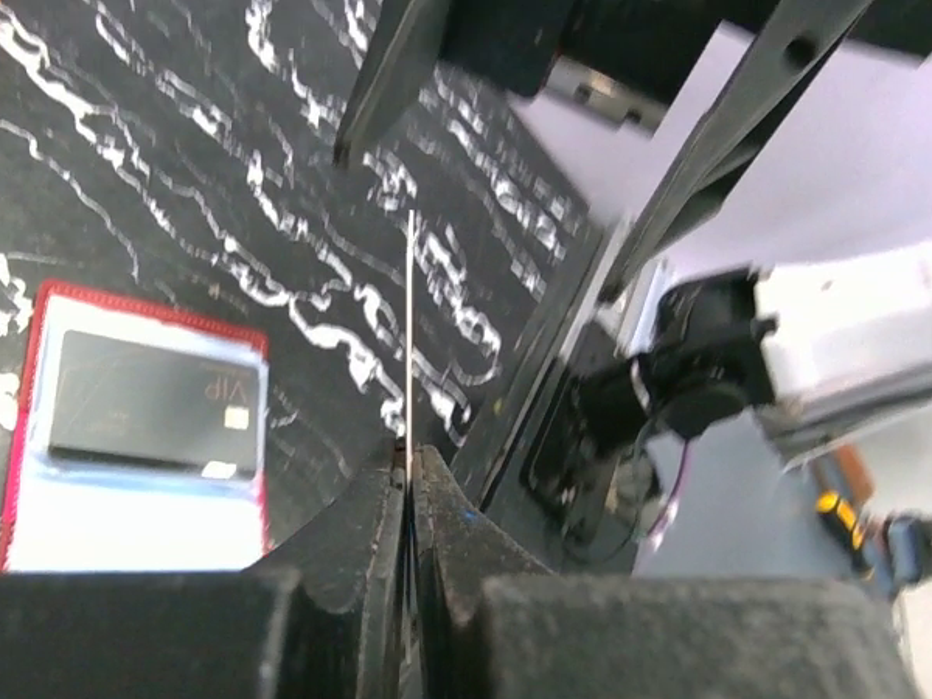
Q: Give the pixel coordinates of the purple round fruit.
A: not in frame
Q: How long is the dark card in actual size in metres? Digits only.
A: 0.083
